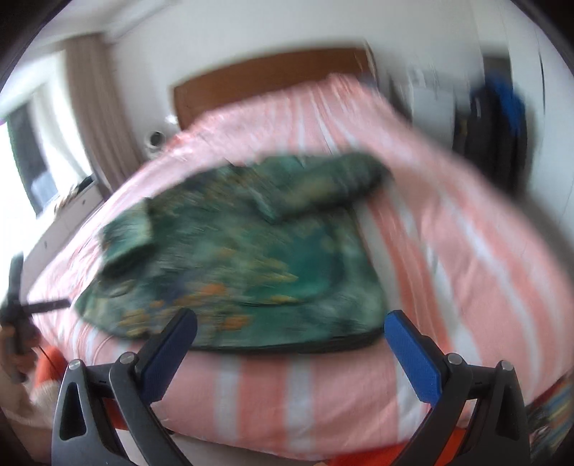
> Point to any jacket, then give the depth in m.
[250, 257], 0.306 m
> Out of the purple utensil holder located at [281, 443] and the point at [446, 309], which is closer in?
The camera can't see the purple utensil holder from here.
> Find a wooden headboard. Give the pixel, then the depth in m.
[273, 79], 1.630 m
